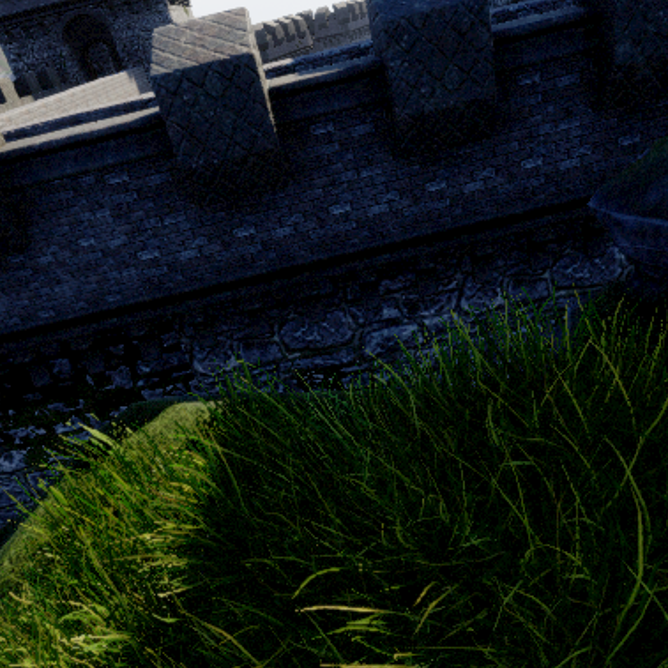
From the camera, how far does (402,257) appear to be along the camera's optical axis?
9.24m

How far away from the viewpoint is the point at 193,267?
29.4 ft

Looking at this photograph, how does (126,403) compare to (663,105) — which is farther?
(126,403)

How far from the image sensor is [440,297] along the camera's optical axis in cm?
1015

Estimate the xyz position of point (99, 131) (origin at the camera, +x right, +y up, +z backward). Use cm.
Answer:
(-323, 280, -793)

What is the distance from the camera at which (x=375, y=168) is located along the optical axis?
27.7ft

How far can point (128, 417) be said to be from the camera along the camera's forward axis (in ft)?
21.8

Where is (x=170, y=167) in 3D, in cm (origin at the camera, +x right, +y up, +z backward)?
(-234, 240, -821)

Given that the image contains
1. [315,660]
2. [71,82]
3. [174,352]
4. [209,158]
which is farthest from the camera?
[71,82]

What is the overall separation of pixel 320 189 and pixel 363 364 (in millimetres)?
3594

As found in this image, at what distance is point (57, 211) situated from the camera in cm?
839

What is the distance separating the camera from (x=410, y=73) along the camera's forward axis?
7.37 metres

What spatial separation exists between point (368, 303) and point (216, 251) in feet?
8.98

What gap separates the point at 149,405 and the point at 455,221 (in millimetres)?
5332

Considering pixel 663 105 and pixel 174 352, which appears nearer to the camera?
pixel 663 105

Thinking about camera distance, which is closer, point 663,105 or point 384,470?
point 384,470

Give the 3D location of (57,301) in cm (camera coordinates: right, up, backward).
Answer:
(-438, 52, -907)

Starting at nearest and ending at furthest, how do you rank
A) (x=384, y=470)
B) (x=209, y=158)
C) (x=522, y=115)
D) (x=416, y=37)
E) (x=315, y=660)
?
(x=315, y=660), (x=384, y=470), (x=416, y=37), (x=209, y=158), (x=522, y=115)

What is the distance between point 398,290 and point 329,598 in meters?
7.69

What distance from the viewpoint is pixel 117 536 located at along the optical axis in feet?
13.1

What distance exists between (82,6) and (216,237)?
30.9m

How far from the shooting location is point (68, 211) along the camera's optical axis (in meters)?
8.40

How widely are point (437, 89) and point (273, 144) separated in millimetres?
2294
